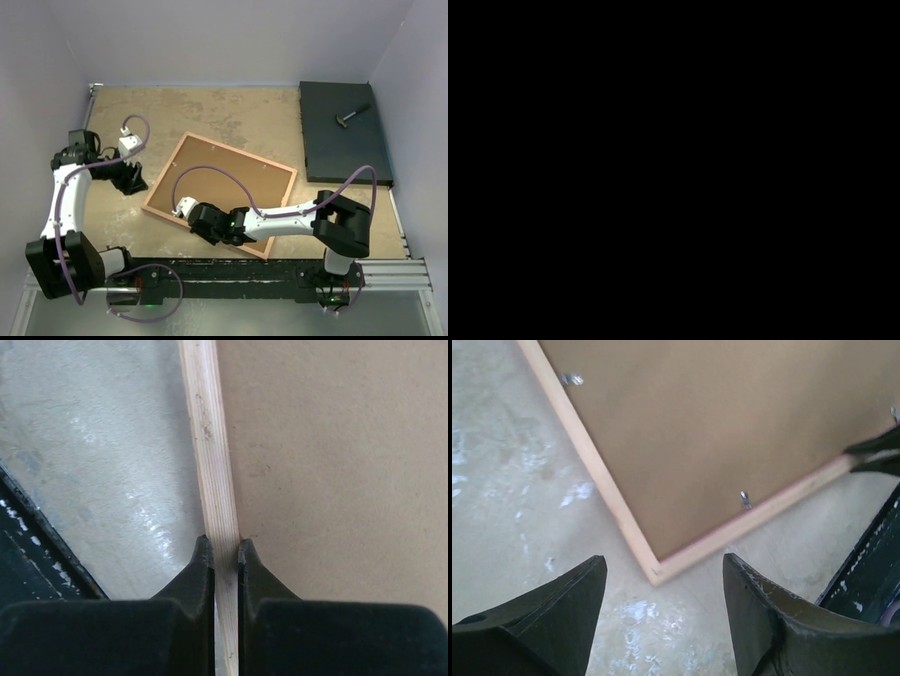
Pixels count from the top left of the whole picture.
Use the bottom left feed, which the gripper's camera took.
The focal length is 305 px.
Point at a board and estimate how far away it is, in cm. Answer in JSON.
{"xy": [376, 480], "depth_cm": 16.2}
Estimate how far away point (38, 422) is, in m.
0.144
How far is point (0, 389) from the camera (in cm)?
13.9
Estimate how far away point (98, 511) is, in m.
0.157
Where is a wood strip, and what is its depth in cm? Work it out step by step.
Pixel: (209, 446)
Edges: (203, 508), (235, 504)
Size in pixels = √((235 - 203)² + (508 - 504)²) = 32 px
Real size ≈ 1.5 cm
Distance = focal length · real size / size in pixels = 305 · 1.5 / 32 = 14.3 cm
